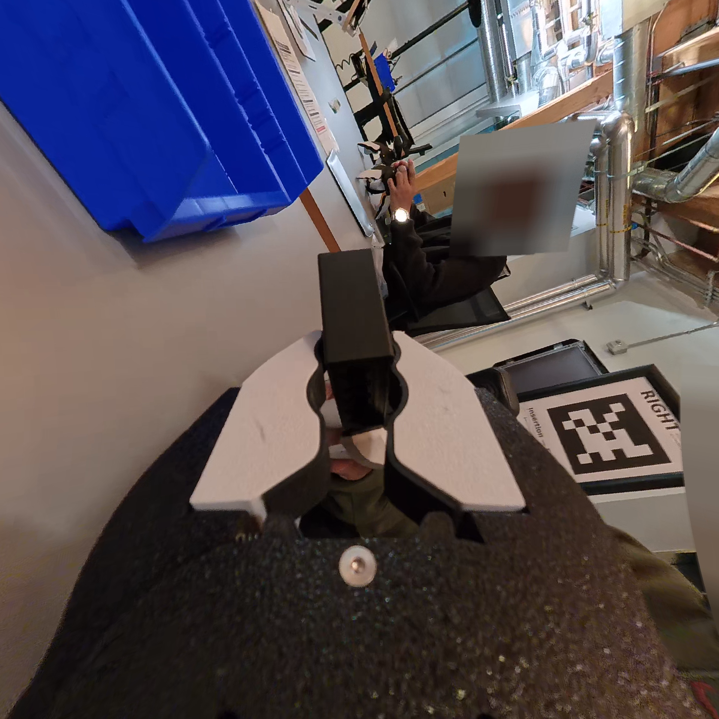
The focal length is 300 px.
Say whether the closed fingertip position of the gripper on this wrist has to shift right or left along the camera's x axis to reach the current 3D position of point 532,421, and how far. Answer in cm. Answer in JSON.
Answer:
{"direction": "right", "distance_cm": 39.7}

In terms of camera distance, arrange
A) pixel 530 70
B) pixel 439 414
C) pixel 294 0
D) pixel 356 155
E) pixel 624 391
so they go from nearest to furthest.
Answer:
pixel 439 414
pixel 624 391
pixel 294 0
pixel 356 155
pixel 530 70

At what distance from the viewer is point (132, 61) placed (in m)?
0.136

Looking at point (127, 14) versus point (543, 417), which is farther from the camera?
point (543, 417)

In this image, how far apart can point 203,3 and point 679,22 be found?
4.507 metres

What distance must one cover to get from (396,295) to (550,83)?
15.307 feet

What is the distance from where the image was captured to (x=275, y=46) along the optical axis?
0.613 m

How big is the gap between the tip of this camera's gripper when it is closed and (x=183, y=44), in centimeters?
36.2

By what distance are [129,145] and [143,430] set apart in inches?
6.14

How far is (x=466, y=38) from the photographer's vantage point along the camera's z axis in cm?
482.5

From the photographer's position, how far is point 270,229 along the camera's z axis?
1.290 ft

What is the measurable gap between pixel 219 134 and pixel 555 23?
231.37 inches

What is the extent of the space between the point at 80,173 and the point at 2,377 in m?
0.124

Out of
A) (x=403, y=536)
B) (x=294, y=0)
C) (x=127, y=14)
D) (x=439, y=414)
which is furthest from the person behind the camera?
(x=294, y=0)

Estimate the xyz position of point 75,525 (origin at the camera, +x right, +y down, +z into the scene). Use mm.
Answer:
(-131, 77, 139)

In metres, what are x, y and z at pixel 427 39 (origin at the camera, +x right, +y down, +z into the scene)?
(1.104, -5.198, 4.900)

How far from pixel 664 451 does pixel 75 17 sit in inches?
33.71

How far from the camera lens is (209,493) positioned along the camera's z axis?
0.064m

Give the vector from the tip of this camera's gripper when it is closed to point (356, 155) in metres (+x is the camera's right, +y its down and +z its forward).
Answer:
(-0.011, -0.725, 0.947)

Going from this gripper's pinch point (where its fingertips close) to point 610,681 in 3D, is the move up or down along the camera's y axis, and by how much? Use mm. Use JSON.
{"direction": "down", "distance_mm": 51}

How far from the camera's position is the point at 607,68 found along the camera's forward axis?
3046mm

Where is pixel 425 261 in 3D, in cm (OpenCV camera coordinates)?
(21.7, -31.9, 98.4)

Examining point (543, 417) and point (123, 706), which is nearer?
point (123, 706)

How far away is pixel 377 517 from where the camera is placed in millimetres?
316

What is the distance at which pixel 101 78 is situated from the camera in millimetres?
145

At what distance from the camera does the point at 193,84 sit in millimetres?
300
